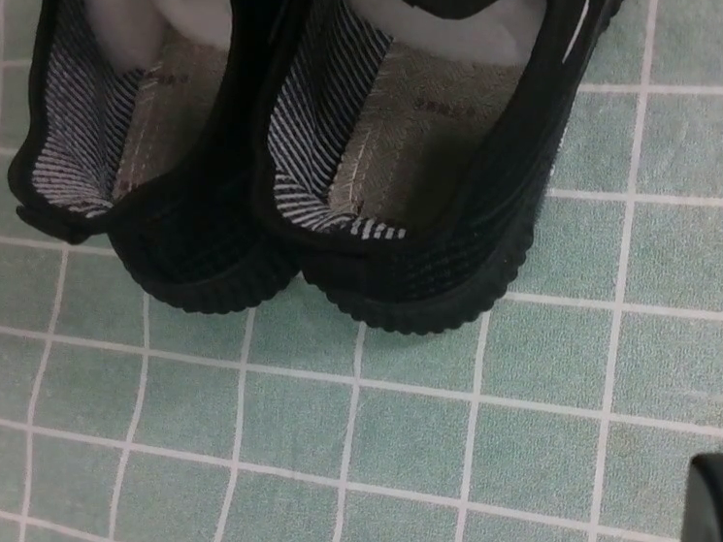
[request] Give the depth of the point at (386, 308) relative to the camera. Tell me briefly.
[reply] The camera is 0.314 meters from the point at (386, 308).
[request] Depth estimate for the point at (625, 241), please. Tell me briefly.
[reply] Roughly 0.319 meters from the viewpoint.
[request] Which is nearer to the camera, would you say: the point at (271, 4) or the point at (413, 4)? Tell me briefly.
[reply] The point at (413, 4) is nearer.
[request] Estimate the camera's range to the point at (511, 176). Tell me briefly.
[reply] Close to 0.278 meters.
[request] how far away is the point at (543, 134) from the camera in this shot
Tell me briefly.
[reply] 0.286 meters from the camera.
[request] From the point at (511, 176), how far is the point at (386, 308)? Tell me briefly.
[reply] Estimated: 0.069 meters.
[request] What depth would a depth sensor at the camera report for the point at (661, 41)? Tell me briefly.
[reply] Somewhere near 0.324 meters.
